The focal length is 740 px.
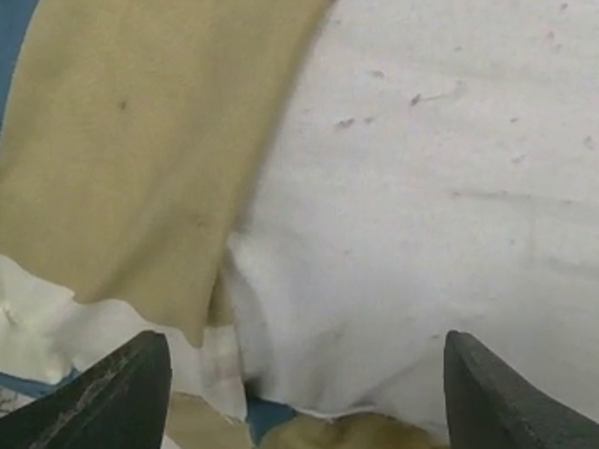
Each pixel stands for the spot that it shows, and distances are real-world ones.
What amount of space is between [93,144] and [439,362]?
10.7 cm

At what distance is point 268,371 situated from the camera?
0.657 ft

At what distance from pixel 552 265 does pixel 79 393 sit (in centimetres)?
11.6

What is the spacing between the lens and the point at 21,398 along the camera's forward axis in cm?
32.9

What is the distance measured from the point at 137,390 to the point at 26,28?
0.413 ft

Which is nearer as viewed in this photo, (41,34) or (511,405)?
(511,405)

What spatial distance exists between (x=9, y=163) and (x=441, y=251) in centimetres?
11.8

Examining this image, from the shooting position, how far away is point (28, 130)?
20.4cm

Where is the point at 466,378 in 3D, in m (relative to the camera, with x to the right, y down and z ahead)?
(0.028, 0.025, 0.120)

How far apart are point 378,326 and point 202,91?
73 mm

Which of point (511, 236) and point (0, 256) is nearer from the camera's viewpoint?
point (511, 236)

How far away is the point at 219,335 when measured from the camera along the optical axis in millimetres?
192

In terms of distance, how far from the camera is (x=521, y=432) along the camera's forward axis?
90mm

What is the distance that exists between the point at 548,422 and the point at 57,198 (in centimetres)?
14.6

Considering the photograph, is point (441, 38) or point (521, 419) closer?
point (521, 419)

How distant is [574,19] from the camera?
0.168 meters

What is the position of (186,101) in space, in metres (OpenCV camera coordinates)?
(-0.028, -0.030, 0.186)

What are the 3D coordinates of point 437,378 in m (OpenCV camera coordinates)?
(0.037, 0.041, 0.191)

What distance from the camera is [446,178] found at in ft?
0.570

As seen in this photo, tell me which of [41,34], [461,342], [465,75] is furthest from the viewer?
[41,34]

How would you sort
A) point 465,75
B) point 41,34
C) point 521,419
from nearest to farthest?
point 521,419 < point 465,75 < point 41,34

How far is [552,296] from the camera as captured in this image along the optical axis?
17.8 centimetres

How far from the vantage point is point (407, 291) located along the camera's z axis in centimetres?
18.1
